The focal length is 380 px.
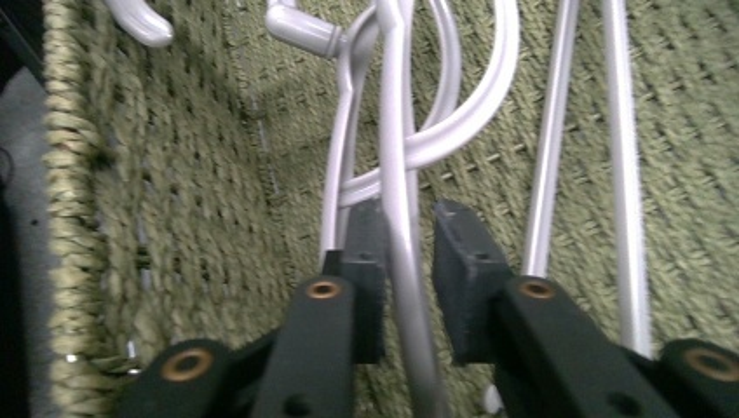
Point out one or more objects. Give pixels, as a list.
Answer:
- white hanger (403, 201)

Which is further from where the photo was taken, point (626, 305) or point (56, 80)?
point (626, 305)

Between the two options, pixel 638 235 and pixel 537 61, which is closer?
pixel 638 235

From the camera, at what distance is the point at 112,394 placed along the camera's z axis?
0.07 meters

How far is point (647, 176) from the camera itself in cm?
16.7

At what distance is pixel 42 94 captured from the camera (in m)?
1.09

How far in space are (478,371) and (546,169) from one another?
0.310 ft

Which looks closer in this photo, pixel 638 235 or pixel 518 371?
pixel 518 371

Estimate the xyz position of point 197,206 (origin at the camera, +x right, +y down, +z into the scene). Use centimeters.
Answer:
(-5.5, -0.1, 12.3)

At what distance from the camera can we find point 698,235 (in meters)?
0.16

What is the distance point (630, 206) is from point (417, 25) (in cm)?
14.1

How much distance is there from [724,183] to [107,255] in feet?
0.73

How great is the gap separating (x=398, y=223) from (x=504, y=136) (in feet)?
0.37

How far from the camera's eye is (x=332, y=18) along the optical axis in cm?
22.0

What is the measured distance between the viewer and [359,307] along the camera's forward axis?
0.240 ft

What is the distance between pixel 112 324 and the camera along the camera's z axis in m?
0.07

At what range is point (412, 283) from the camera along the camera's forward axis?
8.9 centimetres

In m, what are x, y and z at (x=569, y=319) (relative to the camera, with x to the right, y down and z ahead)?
(0.033, 0.018, 0.061)
